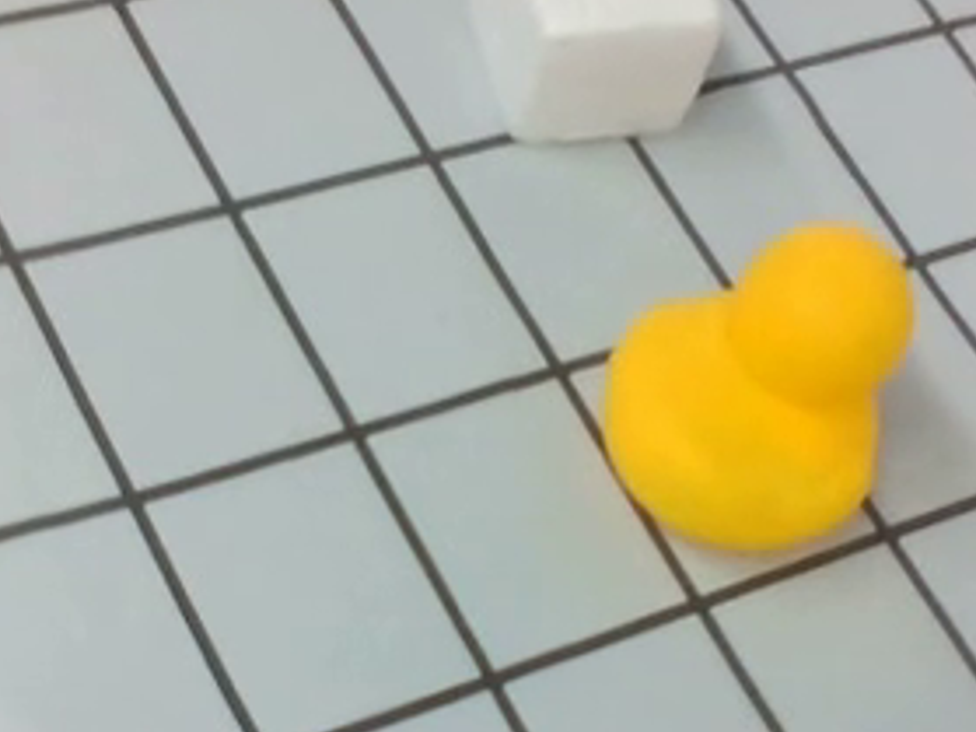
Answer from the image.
Prompt: What's the yellow duck at <739, 394>'s width?
A: 28 mm
B: 45 mm
Response: B

